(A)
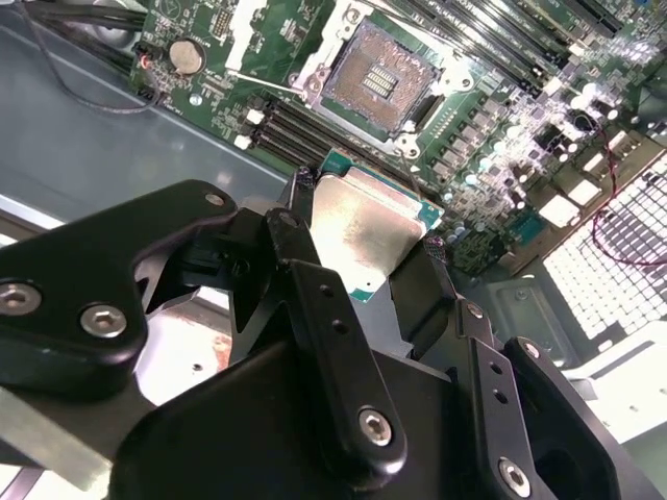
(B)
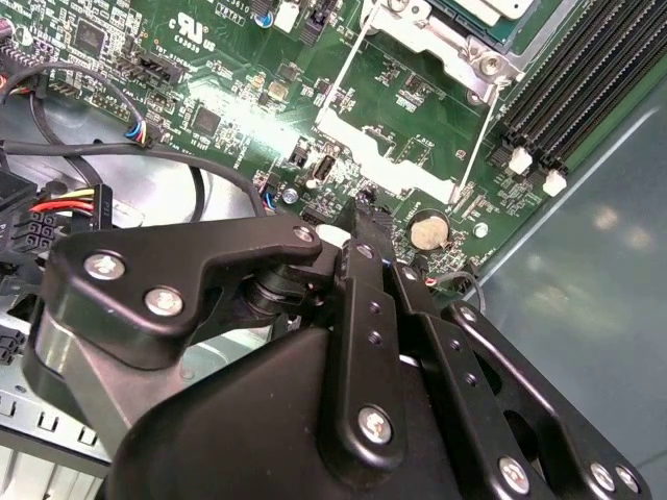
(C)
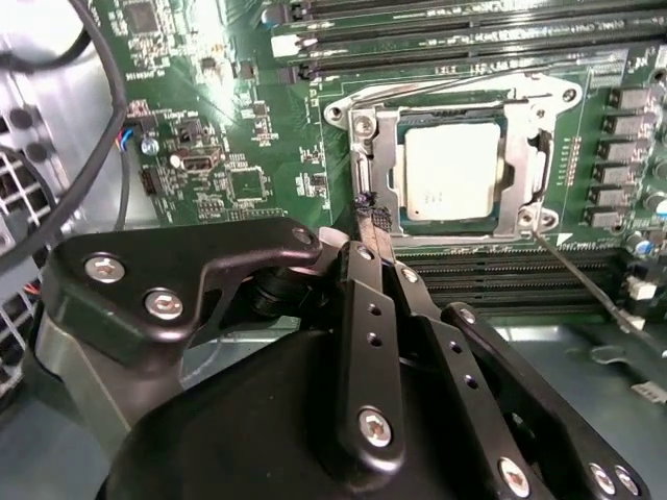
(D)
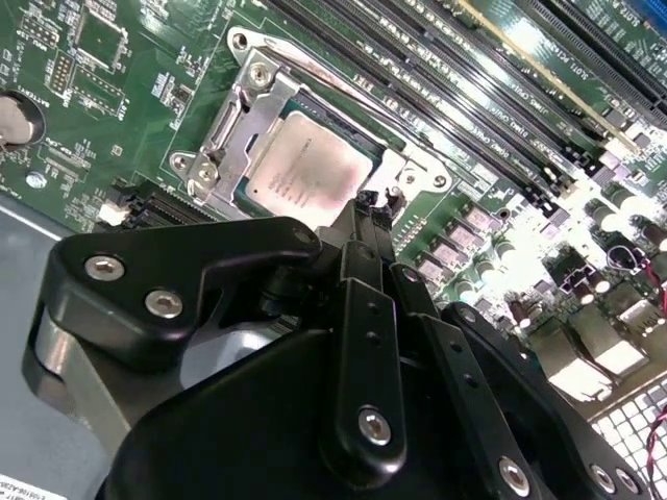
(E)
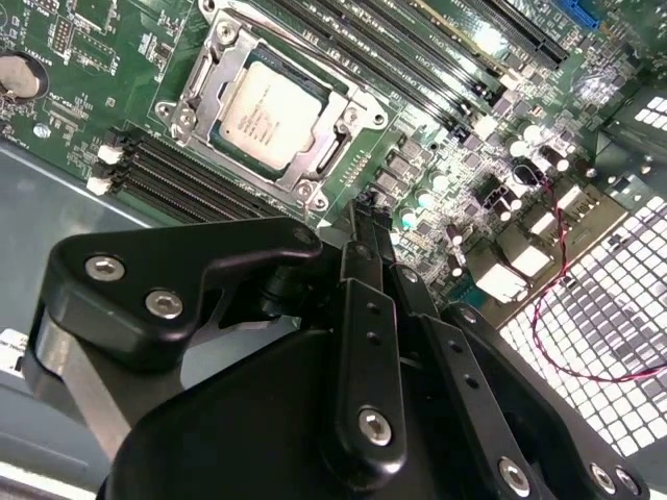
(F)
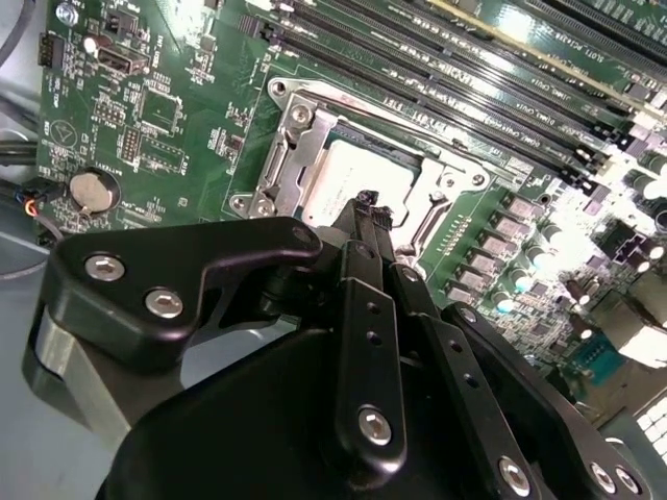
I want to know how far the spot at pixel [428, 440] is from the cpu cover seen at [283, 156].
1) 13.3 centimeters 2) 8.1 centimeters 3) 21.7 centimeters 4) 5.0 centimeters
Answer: 1
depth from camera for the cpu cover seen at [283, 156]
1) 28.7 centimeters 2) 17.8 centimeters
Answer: 2
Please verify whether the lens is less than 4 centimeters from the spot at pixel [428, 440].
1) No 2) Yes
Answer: 1
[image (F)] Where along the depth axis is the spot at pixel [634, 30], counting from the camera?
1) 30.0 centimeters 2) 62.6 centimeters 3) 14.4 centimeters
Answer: 3
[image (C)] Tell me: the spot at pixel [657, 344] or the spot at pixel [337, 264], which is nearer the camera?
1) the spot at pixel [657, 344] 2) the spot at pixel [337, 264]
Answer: 2
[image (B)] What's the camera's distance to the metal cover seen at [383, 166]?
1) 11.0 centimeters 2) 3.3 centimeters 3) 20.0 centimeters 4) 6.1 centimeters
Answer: 3
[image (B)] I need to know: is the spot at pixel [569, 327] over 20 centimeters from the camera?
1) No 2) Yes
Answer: 1
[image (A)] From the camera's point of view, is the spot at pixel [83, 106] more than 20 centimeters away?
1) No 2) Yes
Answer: 2
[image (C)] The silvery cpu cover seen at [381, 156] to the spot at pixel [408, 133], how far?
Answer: 1.4 centimeters
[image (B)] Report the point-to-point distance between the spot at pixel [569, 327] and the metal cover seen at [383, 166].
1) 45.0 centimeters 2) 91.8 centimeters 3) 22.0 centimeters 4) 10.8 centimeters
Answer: 4
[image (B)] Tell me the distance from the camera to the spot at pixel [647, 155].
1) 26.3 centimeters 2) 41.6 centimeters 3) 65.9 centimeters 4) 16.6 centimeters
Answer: 4
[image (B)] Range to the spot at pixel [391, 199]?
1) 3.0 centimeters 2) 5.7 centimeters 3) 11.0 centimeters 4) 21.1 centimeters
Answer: 4
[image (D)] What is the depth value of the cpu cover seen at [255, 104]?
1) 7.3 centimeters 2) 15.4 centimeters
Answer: 2
